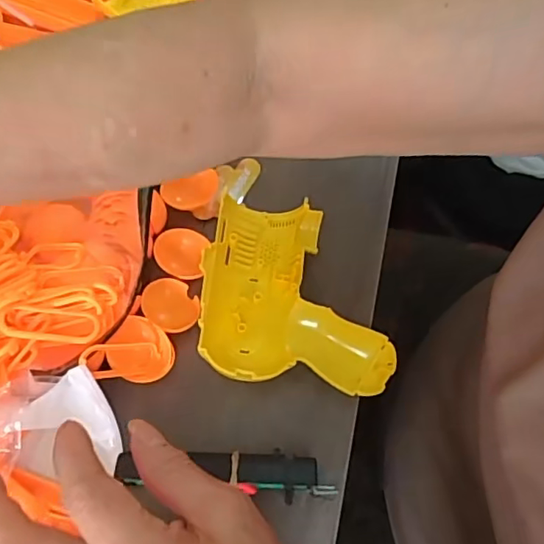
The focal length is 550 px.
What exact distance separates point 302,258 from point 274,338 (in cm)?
5.8

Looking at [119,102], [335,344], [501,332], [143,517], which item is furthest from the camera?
[335,344]

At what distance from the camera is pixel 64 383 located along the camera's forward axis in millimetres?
320

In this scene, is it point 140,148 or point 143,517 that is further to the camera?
point 140,148

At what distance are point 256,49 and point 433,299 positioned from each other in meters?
0.33

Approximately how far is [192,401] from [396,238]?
0.30 m

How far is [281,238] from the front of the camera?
0.40 meters

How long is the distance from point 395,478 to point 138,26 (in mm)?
346

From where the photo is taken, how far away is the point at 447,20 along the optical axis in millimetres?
203

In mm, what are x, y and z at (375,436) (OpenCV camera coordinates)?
(86, 138, 459)

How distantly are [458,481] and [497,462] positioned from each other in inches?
3.81

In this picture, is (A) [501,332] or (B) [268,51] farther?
(A) [501,332]

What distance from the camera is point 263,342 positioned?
35.8cm

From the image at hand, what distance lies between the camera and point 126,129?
0.756 ft

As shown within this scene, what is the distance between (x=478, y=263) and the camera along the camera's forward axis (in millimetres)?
517

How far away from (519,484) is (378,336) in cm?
12.4

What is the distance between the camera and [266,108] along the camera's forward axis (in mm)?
256

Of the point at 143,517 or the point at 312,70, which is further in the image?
the point at 312,70

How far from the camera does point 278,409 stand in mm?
349

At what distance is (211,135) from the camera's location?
0.25m

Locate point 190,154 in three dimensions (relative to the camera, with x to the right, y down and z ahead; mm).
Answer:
(-37, -53, 251)

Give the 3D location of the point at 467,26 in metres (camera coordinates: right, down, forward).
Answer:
(0.072, -0.090, 0.201)

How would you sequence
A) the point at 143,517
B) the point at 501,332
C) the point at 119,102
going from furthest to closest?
the point at 501,332
the point at 119,102
the point at 143,517
